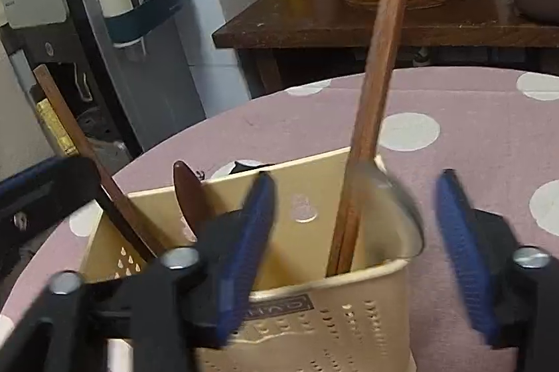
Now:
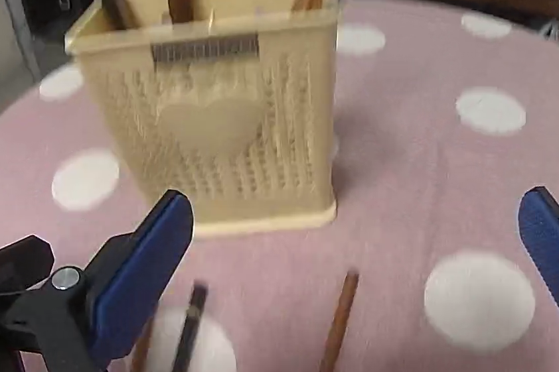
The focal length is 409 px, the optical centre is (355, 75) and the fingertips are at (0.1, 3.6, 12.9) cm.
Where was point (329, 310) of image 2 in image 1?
out of view
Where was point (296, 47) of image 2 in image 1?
[358, 292]
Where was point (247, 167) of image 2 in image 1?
[315, 368]
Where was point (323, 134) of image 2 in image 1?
[397, 332]
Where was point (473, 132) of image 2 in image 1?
[554, 241]
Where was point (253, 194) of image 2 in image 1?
out of view
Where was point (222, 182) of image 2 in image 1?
out of view
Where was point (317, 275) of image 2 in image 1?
out of view
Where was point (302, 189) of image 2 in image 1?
[377, 368]
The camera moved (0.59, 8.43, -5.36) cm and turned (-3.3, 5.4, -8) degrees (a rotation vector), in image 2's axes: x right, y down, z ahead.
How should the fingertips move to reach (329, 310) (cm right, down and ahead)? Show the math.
In image 1: out of view, so can't triangulate
Estimated depth ≈ 21.3 cm
Right of the camera ≈ -1.5 cm
Down from the camera ≈ 13.9 cm
From the fingertips = (right, down, depth) - fingertips = (-1.5, 13.9, 21.3) - (0.1, 3.6, 12.9) = (-1.6, 10.3, 8.4) cm
Between the fingers? no
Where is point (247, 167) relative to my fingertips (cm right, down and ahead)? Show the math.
In image 1: (315, 368)
Lens distortion: too large to triangulate
Estimated depth ≈ 22.9 cm
Right of the camera ≈ -6.3 cm
Down from the camera ≈ 5.4 cm
From the fingertips = (right, down, depth) - fingertips = (-6.3, 5.4, 22.9) - (0.1, 3.6, 12.9) = (-6.4, 1.8, 10.0) cm
Between the fingers? no
